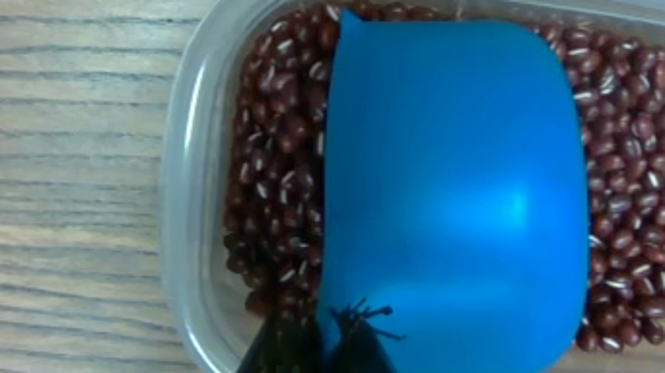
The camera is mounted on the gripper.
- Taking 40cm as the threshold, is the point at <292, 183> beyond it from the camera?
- no
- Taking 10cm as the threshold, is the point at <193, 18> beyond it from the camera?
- yes
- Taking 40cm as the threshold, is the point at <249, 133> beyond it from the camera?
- no
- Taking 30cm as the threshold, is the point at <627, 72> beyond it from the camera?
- no
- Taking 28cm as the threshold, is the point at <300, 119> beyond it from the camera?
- no
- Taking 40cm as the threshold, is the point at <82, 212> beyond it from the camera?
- no
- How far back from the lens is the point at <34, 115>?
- roughly 19.8cm
